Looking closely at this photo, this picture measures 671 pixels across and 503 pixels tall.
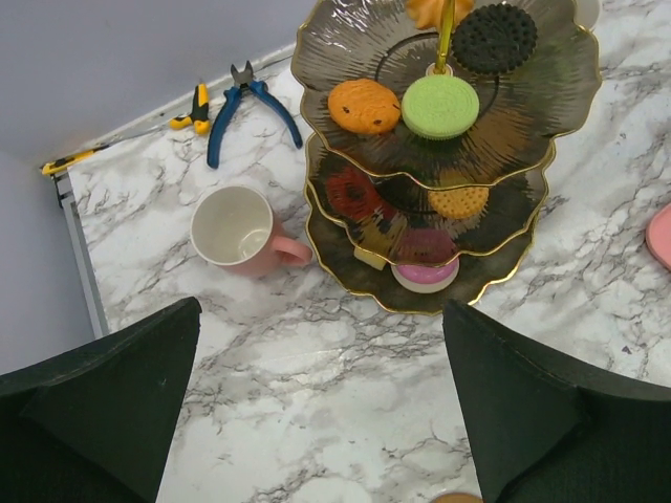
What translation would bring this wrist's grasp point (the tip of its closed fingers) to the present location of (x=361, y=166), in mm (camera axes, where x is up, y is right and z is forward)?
(67, 19, 70)

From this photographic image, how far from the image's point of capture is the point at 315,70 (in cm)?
24.5

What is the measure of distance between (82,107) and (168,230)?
0.643 ft

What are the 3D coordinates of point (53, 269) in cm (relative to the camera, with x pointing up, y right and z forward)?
(-1.7, -36.0, 51.4)

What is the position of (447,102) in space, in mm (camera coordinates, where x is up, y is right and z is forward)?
(90, 63, 237)

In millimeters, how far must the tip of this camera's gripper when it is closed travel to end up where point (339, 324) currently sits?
313

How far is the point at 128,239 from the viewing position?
0.515 m

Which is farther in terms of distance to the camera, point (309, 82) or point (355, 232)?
point (355, 232)

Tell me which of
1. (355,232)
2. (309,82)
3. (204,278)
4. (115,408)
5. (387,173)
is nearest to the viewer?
(115,408)

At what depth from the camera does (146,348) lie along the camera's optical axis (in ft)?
0.355

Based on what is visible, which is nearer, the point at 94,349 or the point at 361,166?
the point at 94,349

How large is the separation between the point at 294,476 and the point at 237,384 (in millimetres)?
113

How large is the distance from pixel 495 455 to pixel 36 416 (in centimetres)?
9.9

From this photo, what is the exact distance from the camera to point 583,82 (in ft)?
0.731

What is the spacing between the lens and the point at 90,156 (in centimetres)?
55.5

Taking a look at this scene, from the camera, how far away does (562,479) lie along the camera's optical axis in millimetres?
72

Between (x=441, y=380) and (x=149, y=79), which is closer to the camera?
(x=441, y=380)

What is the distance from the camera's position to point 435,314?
1.347ft

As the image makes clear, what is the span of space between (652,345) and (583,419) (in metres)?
0.451

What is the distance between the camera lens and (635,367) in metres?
0.409

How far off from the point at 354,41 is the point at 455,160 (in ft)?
0.343

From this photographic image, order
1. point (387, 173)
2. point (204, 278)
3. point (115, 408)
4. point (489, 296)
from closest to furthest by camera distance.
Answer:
point (115, 408)
point (387, 173)
point (489, 296)
point (204, 278)

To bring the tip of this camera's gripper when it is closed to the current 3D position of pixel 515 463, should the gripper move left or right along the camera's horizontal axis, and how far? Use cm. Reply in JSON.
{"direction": "right", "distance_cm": 4.6}

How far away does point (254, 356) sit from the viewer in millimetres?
459

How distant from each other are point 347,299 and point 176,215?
241 millimetres

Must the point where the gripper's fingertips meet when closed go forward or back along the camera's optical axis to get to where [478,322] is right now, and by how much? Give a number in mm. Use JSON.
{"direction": "back", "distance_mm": 32}

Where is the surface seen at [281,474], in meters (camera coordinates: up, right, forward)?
(-0.226, -0.060, 0.424)
